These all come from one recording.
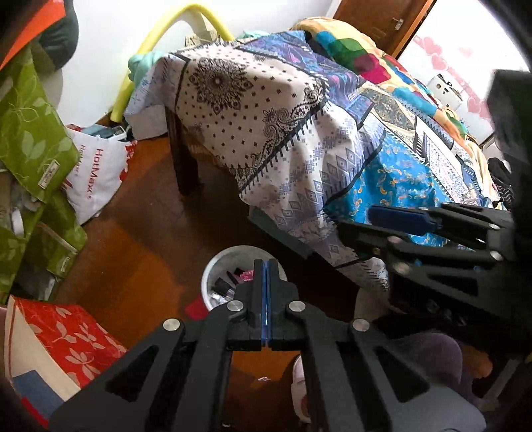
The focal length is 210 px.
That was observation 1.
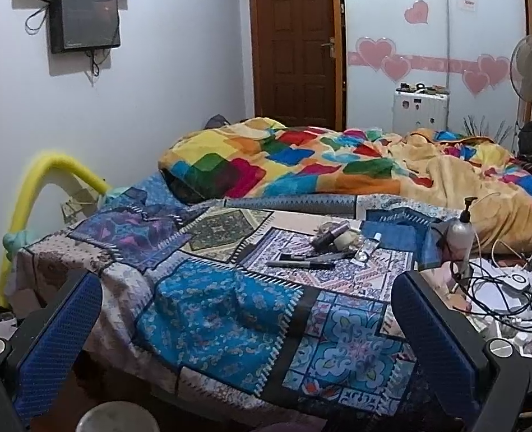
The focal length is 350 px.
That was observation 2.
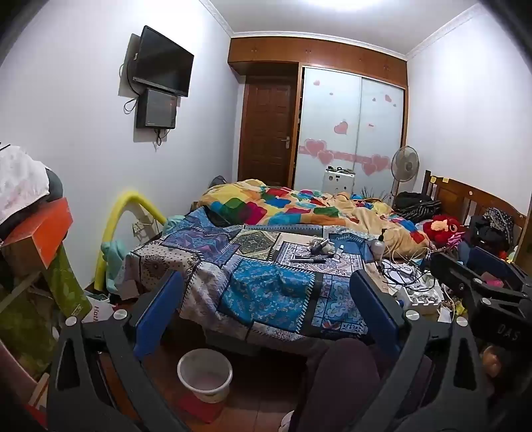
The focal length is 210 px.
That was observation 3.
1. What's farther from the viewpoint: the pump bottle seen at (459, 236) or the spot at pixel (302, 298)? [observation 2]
pump bottle seen at (459, 236)
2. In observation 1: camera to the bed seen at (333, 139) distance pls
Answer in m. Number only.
0.251
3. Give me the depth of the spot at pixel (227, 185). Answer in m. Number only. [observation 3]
1.280
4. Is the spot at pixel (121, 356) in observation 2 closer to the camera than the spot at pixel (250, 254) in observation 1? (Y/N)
N
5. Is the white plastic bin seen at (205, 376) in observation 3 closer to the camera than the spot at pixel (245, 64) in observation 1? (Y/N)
N
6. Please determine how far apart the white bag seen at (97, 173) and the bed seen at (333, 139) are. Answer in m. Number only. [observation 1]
0.658
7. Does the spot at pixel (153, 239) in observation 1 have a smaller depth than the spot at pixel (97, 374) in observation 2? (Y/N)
Y
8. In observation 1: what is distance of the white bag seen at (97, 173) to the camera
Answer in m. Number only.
0.466
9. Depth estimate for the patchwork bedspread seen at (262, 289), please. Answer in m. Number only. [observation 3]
0.587
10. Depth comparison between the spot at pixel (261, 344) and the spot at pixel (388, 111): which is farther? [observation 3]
spot at pixel (388, 111)
